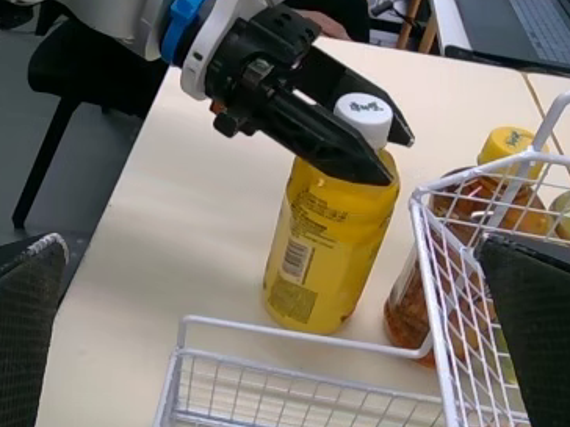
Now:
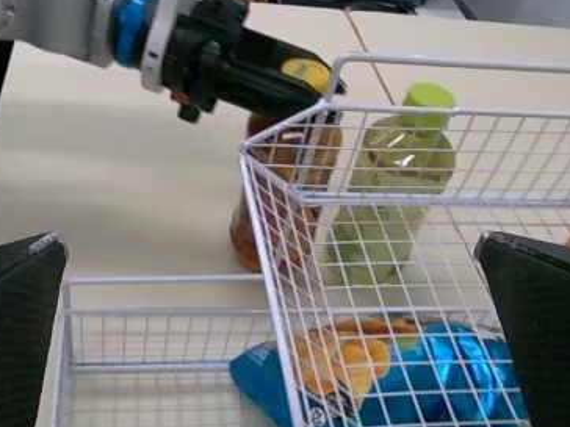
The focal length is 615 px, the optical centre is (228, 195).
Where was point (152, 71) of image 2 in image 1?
moved
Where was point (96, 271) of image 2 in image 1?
[216, 312]
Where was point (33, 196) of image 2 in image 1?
[164, 221]
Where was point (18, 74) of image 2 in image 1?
[168, 98]
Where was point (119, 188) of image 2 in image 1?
[253, 227]
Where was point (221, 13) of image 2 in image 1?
moved
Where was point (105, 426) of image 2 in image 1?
out of view
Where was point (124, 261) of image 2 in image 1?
[248, 307]
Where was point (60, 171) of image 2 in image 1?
[195, 200]
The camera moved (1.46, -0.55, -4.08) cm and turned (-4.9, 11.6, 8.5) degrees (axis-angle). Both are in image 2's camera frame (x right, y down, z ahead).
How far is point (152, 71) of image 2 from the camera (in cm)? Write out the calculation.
Same point in image 1: it moved, so can't triangulate
Depth by eye ≈ 36.0 cm
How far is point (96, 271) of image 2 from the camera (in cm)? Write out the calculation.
Same point in image 1: (216, 312)
Lens distortion: small
Corrected for the turn = (216, 312) rotated by (4.9, -11.6, -8.5) degrees = (104, 270)
Shift in x = 104 - 96 = 8 px, too small to triangulate
Depth by eye ≈ 43.1 cm
